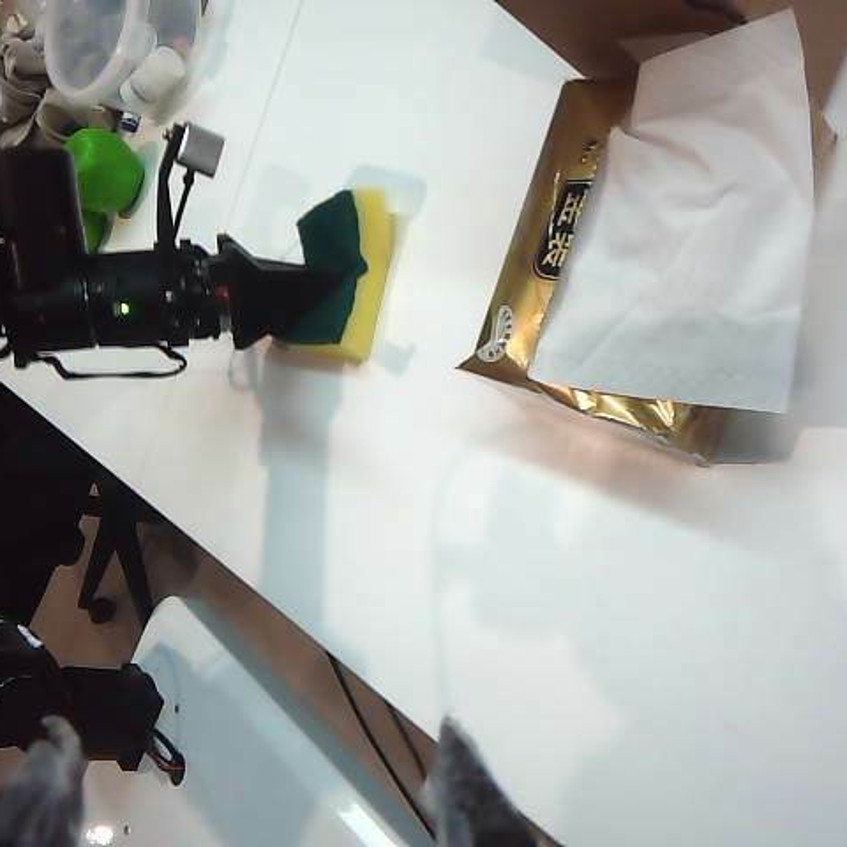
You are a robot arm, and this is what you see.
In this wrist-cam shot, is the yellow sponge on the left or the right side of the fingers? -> right
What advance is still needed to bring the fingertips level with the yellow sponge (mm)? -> 428
